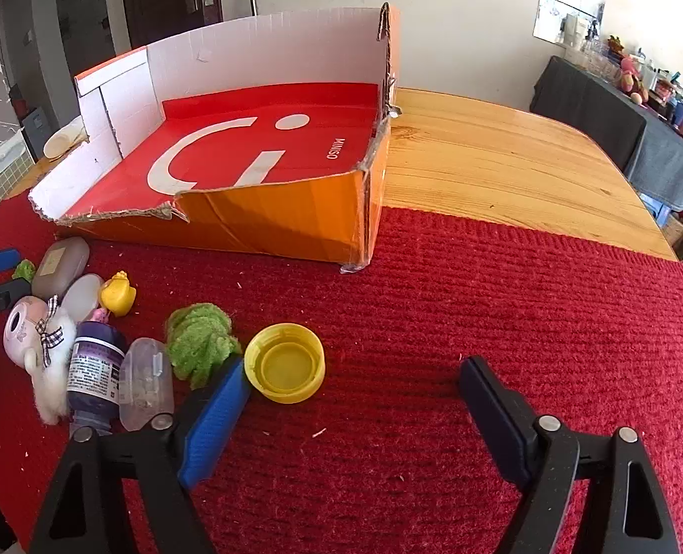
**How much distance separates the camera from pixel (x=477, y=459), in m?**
0.09

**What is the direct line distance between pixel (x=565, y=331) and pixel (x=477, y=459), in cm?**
8

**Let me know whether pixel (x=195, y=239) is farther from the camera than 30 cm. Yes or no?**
no

